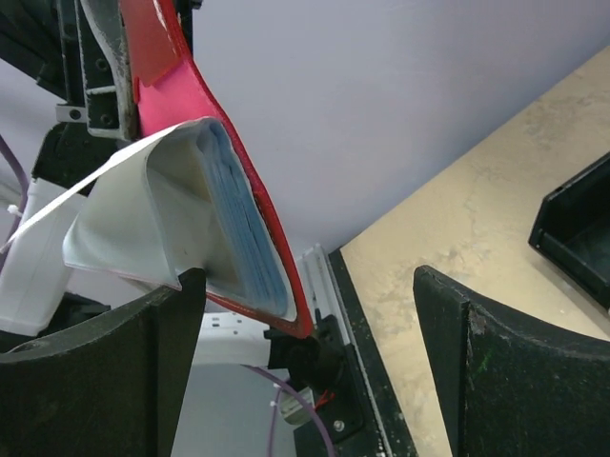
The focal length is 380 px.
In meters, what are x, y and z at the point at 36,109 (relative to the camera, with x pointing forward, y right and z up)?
(0.562, -0.418, 0.188)

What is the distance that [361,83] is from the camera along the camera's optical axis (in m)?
0.621

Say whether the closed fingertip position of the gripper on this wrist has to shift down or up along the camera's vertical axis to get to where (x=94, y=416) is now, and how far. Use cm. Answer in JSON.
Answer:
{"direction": "down", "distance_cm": 2.1}

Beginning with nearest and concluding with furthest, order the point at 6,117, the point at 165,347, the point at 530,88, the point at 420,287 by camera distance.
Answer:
the point at 165,347 → the point at 420,287 → the point at 6,117 → the point at 530,88

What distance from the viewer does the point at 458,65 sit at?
24.58 inches

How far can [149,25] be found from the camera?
124mm

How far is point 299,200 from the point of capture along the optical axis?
0.728 m

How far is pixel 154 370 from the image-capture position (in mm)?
101

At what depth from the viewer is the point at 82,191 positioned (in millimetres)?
314

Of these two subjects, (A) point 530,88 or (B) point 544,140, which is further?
(A) point 530,88

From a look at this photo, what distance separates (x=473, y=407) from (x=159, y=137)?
0.117 metres

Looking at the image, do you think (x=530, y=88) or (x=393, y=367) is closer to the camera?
(x=393, y=367)

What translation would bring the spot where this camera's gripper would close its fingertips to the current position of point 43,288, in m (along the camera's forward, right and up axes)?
(0.212, -0.261, -0.038)

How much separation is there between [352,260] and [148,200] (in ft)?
2.000

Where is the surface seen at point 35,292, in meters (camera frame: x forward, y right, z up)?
(0.361, -0.269, -0.058)

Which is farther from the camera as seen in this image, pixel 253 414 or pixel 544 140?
pixel 253 414

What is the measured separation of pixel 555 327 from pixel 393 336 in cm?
47.8

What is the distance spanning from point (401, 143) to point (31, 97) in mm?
600

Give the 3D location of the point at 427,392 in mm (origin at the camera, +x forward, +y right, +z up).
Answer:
(457, 143, -196)

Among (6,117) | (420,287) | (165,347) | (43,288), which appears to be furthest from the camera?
(6,117)

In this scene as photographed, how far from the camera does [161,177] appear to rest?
5.00 inches

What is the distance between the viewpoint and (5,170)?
0.598 meters

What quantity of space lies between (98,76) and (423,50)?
54.3 cm

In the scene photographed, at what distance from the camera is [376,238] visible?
69.6 cm

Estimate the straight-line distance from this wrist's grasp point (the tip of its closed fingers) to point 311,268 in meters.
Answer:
0.621

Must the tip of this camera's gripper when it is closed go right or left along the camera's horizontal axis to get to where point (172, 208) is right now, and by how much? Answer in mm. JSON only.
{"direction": "left", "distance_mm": 46}

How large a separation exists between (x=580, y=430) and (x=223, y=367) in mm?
770
